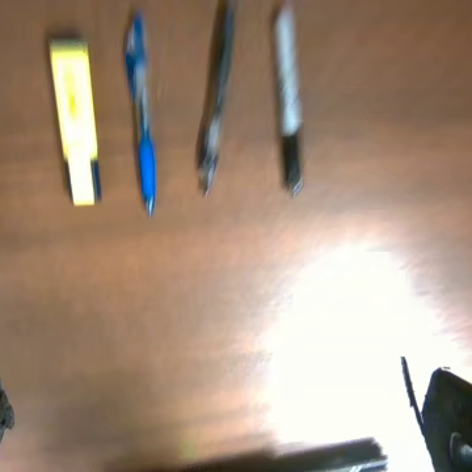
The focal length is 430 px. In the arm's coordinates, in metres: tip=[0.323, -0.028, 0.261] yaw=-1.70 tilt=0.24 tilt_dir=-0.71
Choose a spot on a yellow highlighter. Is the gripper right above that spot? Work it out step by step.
Yellow highlighter: at (70, 50)
Spot straight below the gripper: (174, 205)
Gap right in the image ≈ -0.073 m
Gap up in the image ≈ 0.115 m
Image right, in the arm's axes = (cos(yaw), sin(yaw)) = (cos(-1.70), sin(-1.70)) = (-0.129, -0.992)
Image up, in the arm's axes = (-sin(yaw), cos(yaw)) = (0.992, -0.129)
Move = gap right × image right + gap up × image up = -0.073 × (-0.129, -0.992) + 0.115 × (0.992, -0.129) = (0.123, 0.058) m
Target = tip + move = (0.323, -0.028) + (0.123, 0.058) = (0.446, 0.030) m
Length of the move = √(0.123² + 0.058²) = 0.136 m
Lined up (within 0.02 m)? 0.136 ≥ 0.02, so no
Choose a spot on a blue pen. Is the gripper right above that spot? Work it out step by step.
Blue pen: at (137, 58)
Spot straight below the gripper: (174, 205)
Gap right in the image ≈ -0.027 m
Gap up in the image ≈ 0.112 m
Image right, in the arm's axes = (cos(yaw), sin(yaw)) = (cos(-1.70), sin(-1.70)) = (-0.129, -0.992)
Image up, in the arm's axes = (-sin(yaw), cos(yaw)) = (0.992, -0.129)
Move = gap right × image right + gap up × image up = -0.027 × (-0.129, -0.992) + 0.112 × (0.992, -0.129) = (0.115, 0.012) m
Target = tip + move = (0.323, -0.028) + (0.115, 0.012) = (0.438, -0.016) m
Length of the move = √(0.115² + 0.012²) = 0.116 m
Lined up (within 0.02 m)? 0.116 ≥ 0.02, so no
